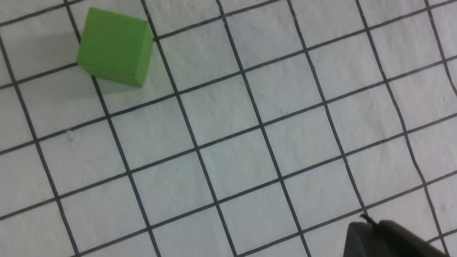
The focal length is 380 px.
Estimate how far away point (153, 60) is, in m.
0.260
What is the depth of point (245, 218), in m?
0.258
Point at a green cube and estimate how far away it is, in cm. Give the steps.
Pixel: (116, 41)
Opposite edges: (82, 39), (150, 55)
Size in pixels = √((150 - 82)² + (55 - 39)²) = 70 px
True size ≈ 4.1 cm
Distance from the camera = focal length × true size / size in pixels = 380 × 4.1 / 70 = 22.3 cm
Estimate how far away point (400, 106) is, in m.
0.278
